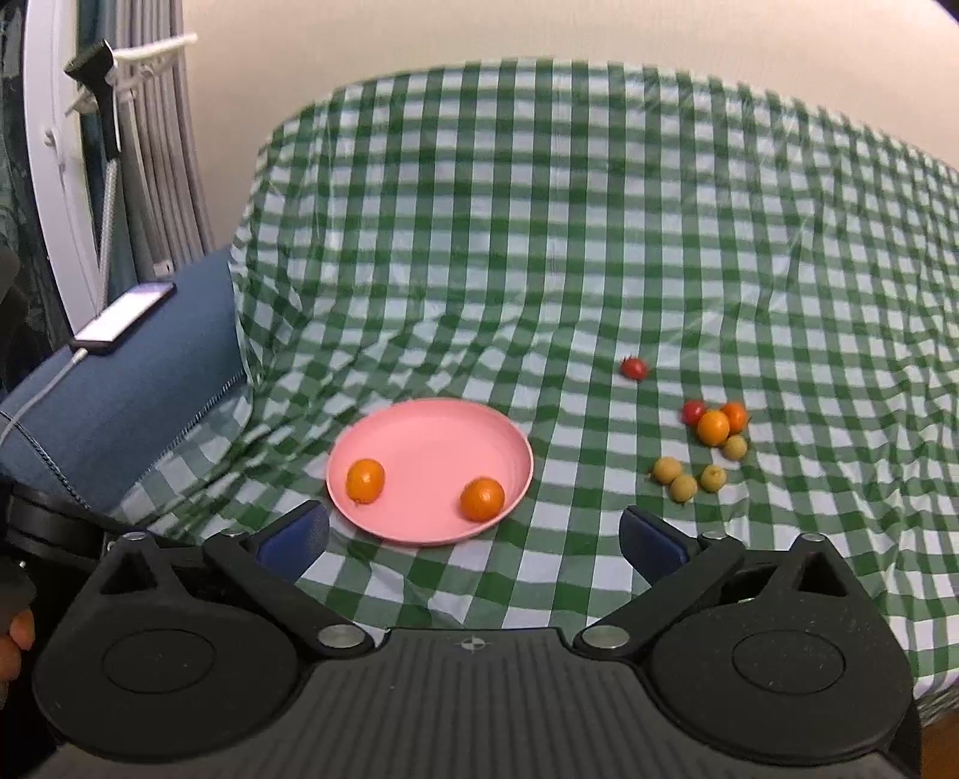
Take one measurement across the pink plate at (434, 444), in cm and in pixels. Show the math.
Real size ≈ 19.7 cm
Edges: (326, 472), (531, 472)
Size in pixels = 531 - 326 = 205 px
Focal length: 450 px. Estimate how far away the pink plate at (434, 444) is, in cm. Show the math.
Depth = focal length * real size / size in pixels = 450 * 19.7 / 205 = 43.2 cm
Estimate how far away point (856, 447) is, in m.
0.41
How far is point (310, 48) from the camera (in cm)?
70.4
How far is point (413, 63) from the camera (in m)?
0.70
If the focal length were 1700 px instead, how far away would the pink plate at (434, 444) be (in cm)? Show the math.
Depth = focal length * real size / size in pixels = 1700 * 19.7 / 205 = 163.4 cm
